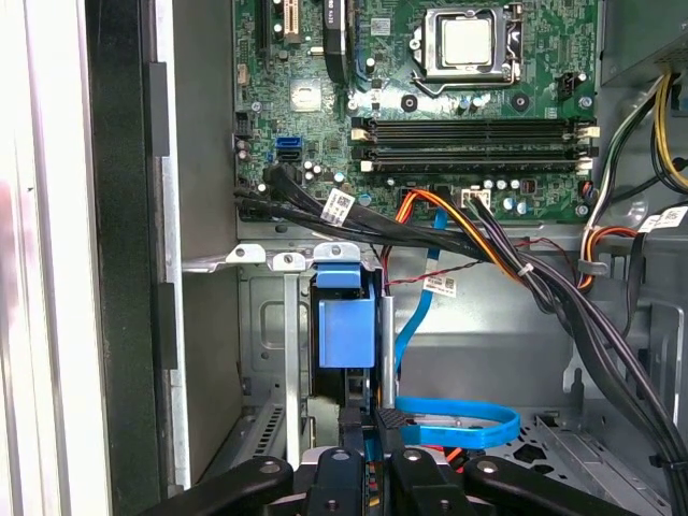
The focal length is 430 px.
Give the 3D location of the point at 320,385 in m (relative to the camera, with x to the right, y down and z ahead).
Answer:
(-0.008, 0.048, 0.170)

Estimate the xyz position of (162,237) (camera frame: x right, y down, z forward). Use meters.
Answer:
(-0.064, -0.010, 0.151)

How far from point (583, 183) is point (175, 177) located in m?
0.27

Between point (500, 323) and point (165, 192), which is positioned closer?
point (165, 192)

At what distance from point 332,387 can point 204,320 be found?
0.10 m

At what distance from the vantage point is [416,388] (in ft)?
1.07

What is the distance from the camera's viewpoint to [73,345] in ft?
1.10

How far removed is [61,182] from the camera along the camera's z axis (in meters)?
0.33

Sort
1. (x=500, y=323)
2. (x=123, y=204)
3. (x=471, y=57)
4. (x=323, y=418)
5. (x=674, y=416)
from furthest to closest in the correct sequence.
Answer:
1. (x=500, y=323)
2. (x=471, y=57)
3. (x=674, y=416)
4. (x=323, y=418)
5. (x=123, y=204)

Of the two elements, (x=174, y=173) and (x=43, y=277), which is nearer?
(x=174, y=173)

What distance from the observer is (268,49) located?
0.956ft

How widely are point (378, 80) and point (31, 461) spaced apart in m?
0.40

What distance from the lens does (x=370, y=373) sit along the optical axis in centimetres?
17.2

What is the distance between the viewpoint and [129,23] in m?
0.14

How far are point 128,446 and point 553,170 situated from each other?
0.958 ft

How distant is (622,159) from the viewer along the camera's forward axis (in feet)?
0.97

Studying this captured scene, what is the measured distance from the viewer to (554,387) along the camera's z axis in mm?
321

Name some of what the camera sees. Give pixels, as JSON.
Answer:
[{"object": "white cable tags", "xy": [441, 286]}]
